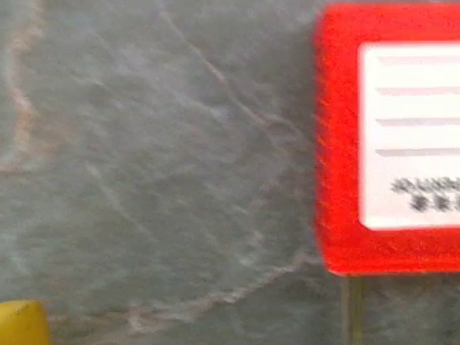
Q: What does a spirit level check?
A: A spirit level checks whether a surface is perfectly horizontal or vertical.
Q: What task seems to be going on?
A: The task isn't clear, but the camera is close to a red and white object on a veined surface, perhaps to pick it up.
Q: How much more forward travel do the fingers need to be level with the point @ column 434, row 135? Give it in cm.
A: 0.7
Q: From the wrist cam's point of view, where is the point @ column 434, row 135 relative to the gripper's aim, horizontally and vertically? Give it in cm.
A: right 2.6, then up 3.5
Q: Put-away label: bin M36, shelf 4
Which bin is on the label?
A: The label says bin M36.
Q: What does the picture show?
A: A red-bordered object with a white lined panel lies on a grey-green veined surface, with a bit of something yellow in the bottom left corner.
